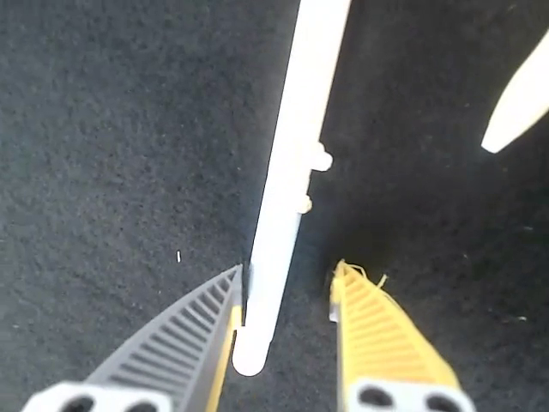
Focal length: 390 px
(1) Determine whether pixel column 500, row 90 is positioned farther from the camera than pixel column 439, row 331.
A: Yes
B: No
Solution: B
(2) please estimate depth for the long cream-white plastic pen near column 296, row 146
A: 19.6 cm
B: 12.0 cm
Solution: B
(3) What distance is pixel column 35, row 103 from the camera at?
A: 13.7 cm
B: 29.7 cm
Solution: A
(4) Can you tell how far pixel column 140, row 124 is from the camera?
A: 5.2 cm
B: 13.2 cm
C: 8.3 cm
D: 3.3 cm
Solution: B
(5) What is the direct line distance between pixel column 140, row 124 and the long cream-white plastic pen near column 296, row 146?
A: 9.1 cm
B: 5.4 cm
Solution: B
(6) Pixel column 25, row 360 is less than 7 cm from camera, true?
A: Yes
B: No
Solution: B
(7) Judging from the image, how far is pixel column 399, row 293 from pixel column 500, row 90?
A: 6.8 cm
B: 4.8 cm
Solution: A
(8) In three-dimensional space, how far apart are pixel column 63, row 142 and pixel column 439, row 331?
A: 56.8 cm
B: 14.6 cm
C: 28.8 cm
Solution: B
